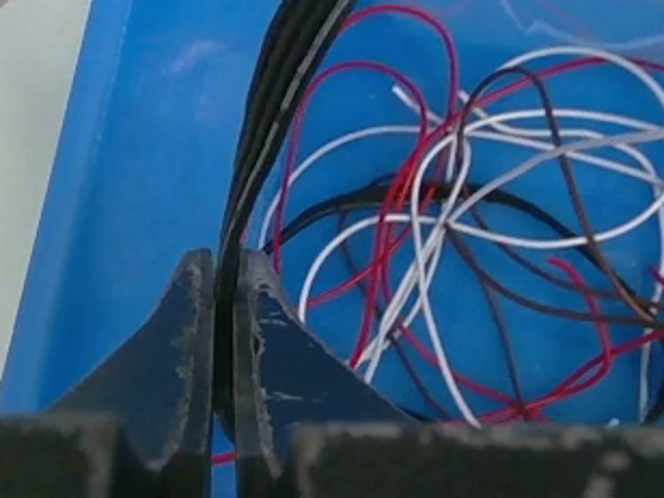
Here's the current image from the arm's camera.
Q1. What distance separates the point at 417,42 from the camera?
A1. About 27.3 centimeters

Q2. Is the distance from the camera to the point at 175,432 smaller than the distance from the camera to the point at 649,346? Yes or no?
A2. Yes

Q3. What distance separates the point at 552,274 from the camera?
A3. About 26.1 centimeters

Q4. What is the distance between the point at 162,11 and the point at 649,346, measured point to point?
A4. About 16.6 centimeters

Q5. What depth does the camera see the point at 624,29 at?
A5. About 22.3 centimeters

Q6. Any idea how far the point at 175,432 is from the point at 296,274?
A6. About 21.0 centimeters

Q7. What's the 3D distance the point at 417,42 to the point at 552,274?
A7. About 8.5 centimeters

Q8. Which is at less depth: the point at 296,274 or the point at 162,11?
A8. The point at 162,11

